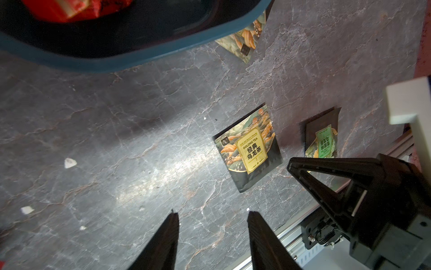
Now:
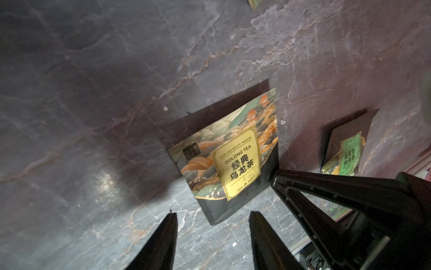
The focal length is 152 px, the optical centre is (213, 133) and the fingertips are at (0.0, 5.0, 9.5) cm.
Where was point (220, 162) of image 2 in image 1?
[241, 147]
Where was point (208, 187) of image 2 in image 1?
[235, 163]
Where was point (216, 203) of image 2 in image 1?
[240, 174]
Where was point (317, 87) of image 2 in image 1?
[291, 98]
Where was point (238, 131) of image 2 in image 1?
[248, 129]
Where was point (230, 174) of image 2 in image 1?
[247, 155]
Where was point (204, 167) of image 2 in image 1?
[232, 150]
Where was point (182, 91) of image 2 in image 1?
[212, 108]
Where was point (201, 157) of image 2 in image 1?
[230, 144]
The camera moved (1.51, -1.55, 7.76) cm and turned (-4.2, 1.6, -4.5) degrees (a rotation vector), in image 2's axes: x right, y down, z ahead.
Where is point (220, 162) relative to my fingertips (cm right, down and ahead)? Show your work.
Match in image 1: (241, 147)
Lens distortion: small
Without the rotation = (241, 147) rotated by (4.2, -1.6, 4.5) degrees = (236, 138)
Disparity in y = 138 - 162 = -24 px
Pixels from centre = 138 - 133 = 5 px
Depth = (focal length × move down - pixels from centre × move ahead) / disparity = (152 × (-1.55) - 5 × 7.76) / (-24) = (-235.6 - 38.8) / (-24) = -274.4 / (-24) = 11.4 cm
Right of the camera ≈ 0.6 cm
Down from the camera ≈ 2.0 cm
Offset = (right, down, depth) - fingertips = (0.6, 2.0, 11.4) - (0.0, 5.0, 9.5) = (0.6, -3.0, 1.9) cm
Would the fingertips close on that exact spot? no
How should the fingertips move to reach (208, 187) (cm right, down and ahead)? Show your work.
Match in image 1: (235, 163)
Lens distortion: small
Without the rotation = (235, 163) rotated by (4.2, -1.6, 4.5) degrees = (229, 153)
Disparity in y = 153 - 187 = -34 px
Pixels from centre = 153 - 133 = 20 px
Depth = (focal length × move down - pixels from centre × move ahead) / disparity = (152 × (-1.55) - 20 × 7.76) / (-34) = (-235.6 - 155.2) / (-34) = -390.8 / (-34) = 11.5 cm
Right of the camera ≈ -0.4 cm
Down from the camera ≈ 3.8 cm
Offset = (right, down, depth) - fingertips = (-0.4, 3.8, 11.5) - (0.0, 5.0, 9.5) = (-0.4, -1.2, 2.0) cm
Would the fingertips close on that exact spot? no
